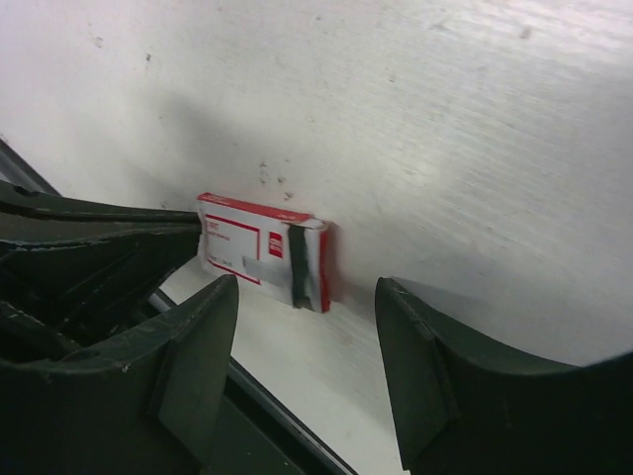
Is it the surface at column 246, row 407 or the surface at column 317, row 427 that's closer to the camera? surface at column 317, row 427
What's the camera depth reading for the surface at column 386, row 233 (inches)? Number only. 5.7
Let me know the depth of the surface at column 193, row 223. Use inches. Number only. 7.8
Which one is closer up, the surface at column 207, row 142 or the surface at column 372, row 250? surface at column 372, row 250
What depth would a depth sensor at the camera report for the surface at column 94, row 366 (inches)? Number only. 2.4
What is the true 3D distance from the surface at column 386, row 233 to the surface at column 193, row 223 (inches)? Number only. 4.1
